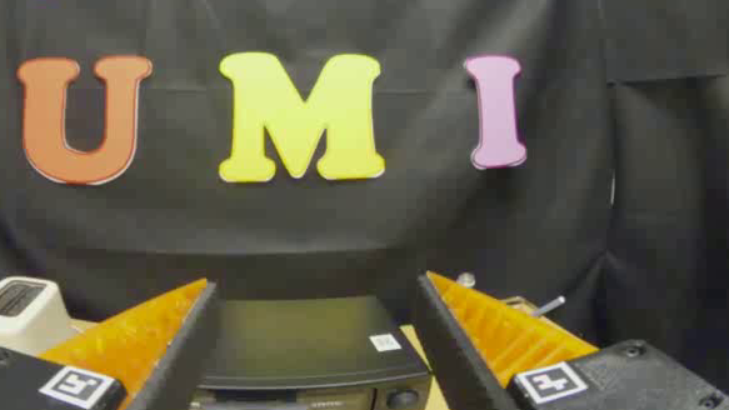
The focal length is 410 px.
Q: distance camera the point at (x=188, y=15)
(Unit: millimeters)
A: The point at (x=188, y=15) appears at a camera distance of 710 millimeters.
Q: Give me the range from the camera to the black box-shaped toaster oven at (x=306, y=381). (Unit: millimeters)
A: Judging by eye, the black box-shaped toaster oven at (x=306, y=381) is 389 millimeters from the camera.
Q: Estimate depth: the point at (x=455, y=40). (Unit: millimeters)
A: The estimated depth of the point at (x=455, y=40) from the camera is 891 millimeters.
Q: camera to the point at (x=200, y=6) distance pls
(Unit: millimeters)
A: The point at (x=200, y=6) is at a depth of 716 millimeters.
